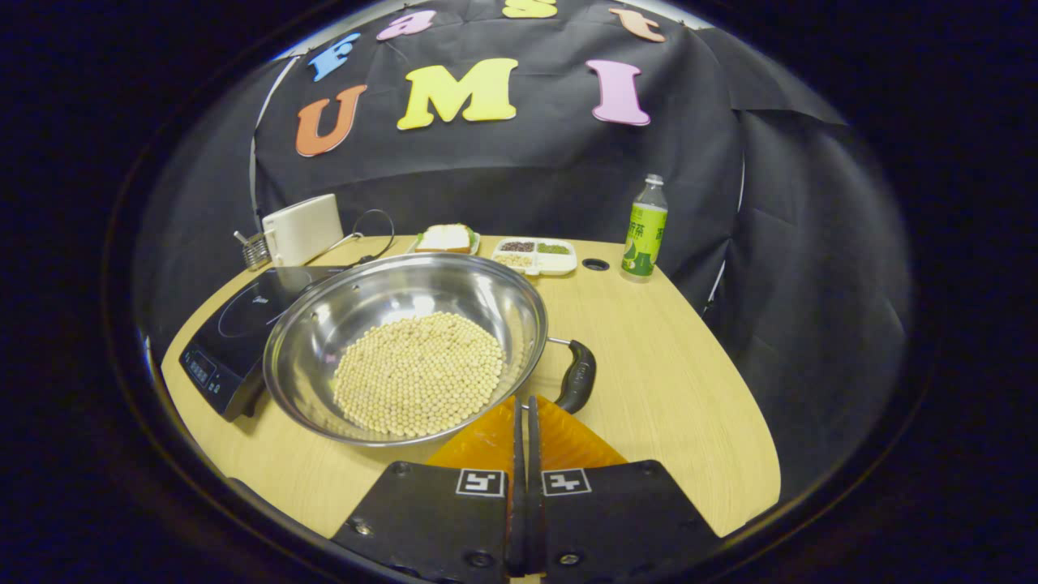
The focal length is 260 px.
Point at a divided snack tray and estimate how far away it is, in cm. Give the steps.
Location: (549, 264)
Opposite edges: (492, 255), (576, 258)
Size in the image = √((576 - 492)² + (258 - 255)²) = 84 px
True size ≈ 16.3 cm
Distance = focal length · true size / size in the image = 260 · 16.3 / 84 = 50.5 cm
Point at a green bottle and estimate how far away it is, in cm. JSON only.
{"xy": [646, 224], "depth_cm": 37.6}
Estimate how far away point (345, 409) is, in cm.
17.7
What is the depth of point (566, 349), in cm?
28.3
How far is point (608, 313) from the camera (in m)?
0.351
